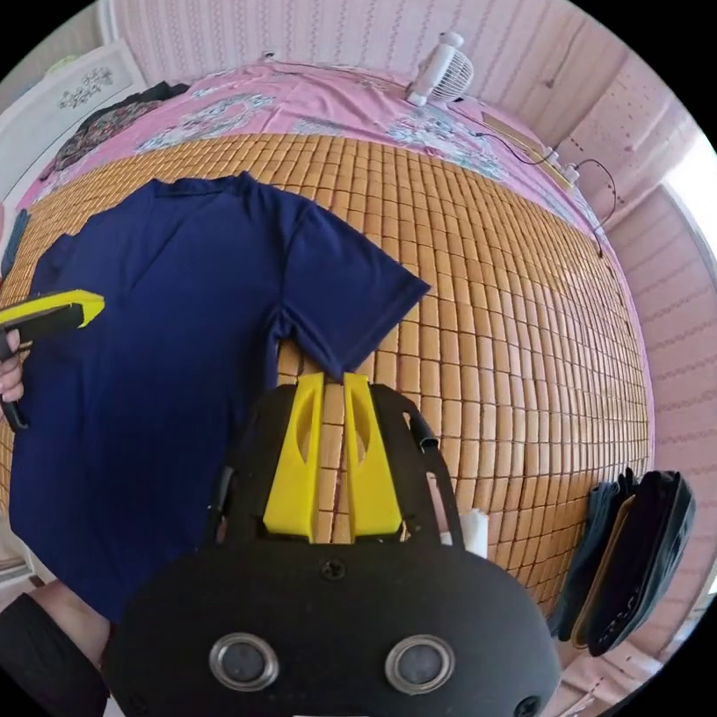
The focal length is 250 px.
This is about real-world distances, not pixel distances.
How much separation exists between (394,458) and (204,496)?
9.22 inches

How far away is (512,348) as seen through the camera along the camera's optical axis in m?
0.314

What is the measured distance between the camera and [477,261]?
35.3 centimetres

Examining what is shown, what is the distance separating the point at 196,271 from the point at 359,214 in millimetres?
249

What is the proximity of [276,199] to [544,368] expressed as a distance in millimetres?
469

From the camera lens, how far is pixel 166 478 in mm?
193

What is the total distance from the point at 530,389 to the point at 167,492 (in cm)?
46.9

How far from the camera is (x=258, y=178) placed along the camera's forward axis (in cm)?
34.3

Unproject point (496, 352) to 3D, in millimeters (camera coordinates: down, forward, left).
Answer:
(-10, 306, -185)

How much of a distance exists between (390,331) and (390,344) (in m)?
0.016

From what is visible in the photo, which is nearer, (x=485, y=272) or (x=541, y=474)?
(x=541, y=474)

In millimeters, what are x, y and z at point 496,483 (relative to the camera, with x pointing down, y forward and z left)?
(147, 252, -171)

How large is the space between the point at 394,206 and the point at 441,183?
0.499ft

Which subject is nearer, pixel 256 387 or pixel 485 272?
pixel 256 387

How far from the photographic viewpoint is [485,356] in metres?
0.301

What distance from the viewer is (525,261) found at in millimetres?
380

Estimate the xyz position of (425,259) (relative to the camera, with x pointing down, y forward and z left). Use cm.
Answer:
(-14.1, 33.4, -9.7)

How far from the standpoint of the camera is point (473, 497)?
24.4 cm

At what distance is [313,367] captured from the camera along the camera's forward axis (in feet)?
0.851

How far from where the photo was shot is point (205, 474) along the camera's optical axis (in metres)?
0.204
